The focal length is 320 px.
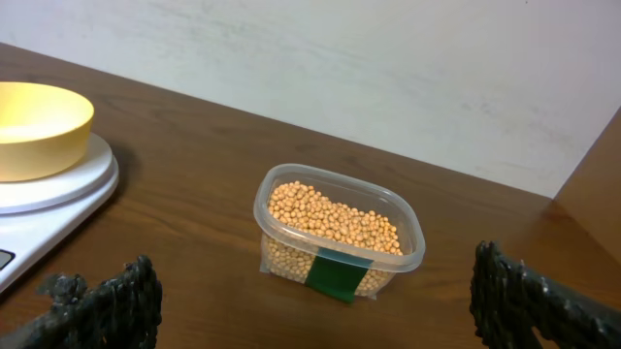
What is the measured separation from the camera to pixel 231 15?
1.739 ft

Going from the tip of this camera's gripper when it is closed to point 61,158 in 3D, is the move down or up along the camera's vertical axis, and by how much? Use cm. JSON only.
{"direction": "up", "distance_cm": 4.7}

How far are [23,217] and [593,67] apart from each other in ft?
2.714

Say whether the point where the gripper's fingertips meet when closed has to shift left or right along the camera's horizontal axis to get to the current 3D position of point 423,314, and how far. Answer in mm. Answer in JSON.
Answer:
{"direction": "right", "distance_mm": 114}

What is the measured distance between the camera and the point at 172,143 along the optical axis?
0.447 meters

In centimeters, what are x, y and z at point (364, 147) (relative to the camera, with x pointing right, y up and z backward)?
(11.2, 4.9, -62.0)

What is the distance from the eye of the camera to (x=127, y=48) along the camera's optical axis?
56.0cm

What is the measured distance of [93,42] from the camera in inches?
21.92

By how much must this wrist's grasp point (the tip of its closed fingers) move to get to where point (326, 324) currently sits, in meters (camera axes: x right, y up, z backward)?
(0.017, -0.096, -0.176)

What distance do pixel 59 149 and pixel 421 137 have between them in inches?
22.47

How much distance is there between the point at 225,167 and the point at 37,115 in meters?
0.205

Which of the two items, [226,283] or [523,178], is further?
[523,178]

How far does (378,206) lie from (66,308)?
0.311 m

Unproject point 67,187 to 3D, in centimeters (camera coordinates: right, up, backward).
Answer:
(-21.1, -1.3, -27.5)

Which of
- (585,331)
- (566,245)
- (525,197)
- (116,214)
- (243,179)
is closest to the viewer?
(585,331)

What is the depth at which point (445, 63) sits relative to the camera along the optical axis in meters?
0.557

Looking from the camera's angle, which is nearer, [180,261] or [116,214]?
[180,261]

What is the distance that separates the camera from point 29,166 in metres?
0.251

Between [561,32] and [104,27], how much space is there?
0.785m

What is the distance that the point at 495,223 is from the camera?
500 mm

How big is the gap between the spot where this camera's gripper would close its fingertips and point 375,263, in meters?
0.172

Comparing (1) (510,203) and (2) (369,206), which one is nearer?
(2) (369,206)

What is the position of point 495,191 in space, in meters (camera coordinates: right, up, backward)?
(0.366, -0.036, -0.610)

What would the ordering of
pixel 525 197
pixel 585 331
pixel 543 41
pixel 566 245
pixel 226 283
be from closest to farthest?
pixel 585 331, pixel 226 283, pixel 566 245, pixel 543 41, pixel 525 197

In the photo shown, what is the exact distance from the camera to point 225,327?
246 millimetres

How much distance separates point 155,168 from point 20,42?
1.426 ft

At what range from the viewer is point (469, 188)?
1.923ft
